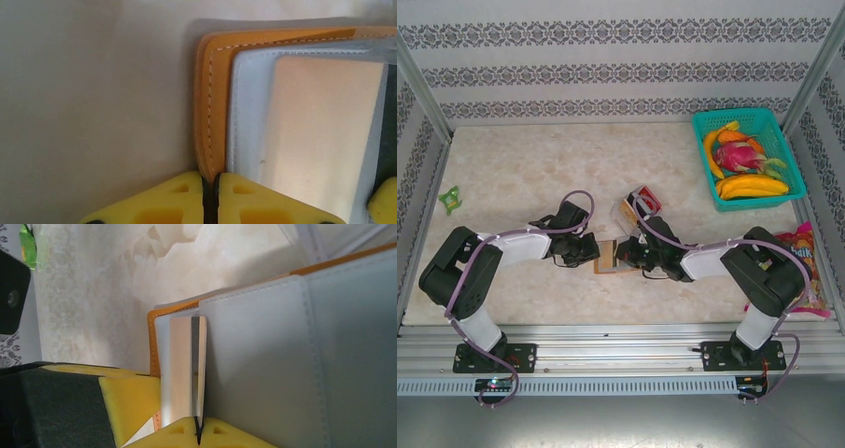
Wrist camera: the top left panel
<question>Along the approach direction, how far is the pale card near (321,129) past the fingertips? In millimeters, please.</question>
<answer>12</answer>
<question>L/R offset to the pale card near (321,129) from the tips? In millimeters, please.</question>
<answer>right: 34</answer>
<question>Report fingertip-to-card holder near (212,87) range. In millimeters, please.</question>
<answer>33</answer>
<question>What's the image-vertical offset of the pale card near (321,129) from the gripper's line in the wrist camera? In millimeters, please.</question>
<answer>up: 13</answer>
